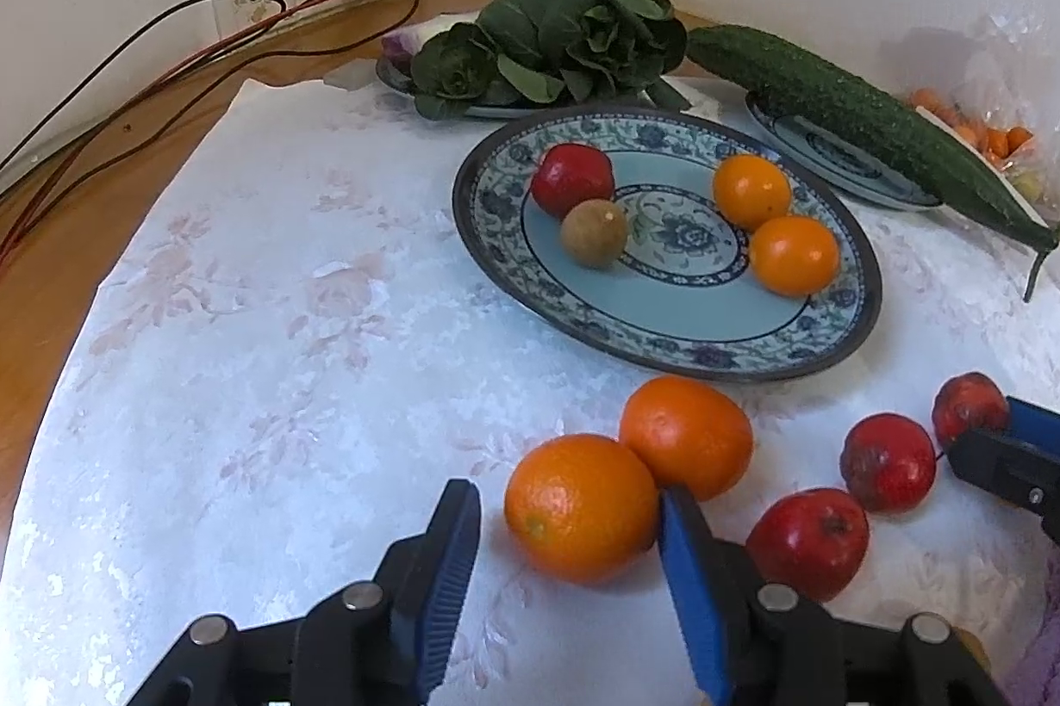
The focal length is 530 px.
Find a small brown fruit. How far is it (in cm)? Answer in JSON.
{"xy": [593, 229], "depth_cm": 17.5}
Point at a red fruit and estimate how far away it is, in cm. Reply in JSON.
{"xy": [808, 544], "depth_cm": 10.8}
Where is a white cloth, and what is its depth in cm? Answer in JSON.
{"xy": [296, 349], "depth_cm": 15.9}
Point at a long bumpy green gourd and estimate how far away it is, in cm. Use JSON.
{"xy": [789, 77], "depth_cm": 27.1}
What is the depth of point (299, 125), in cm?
25.7
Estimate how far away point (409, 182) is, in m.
0.221
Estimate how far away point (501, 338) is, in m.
0.170
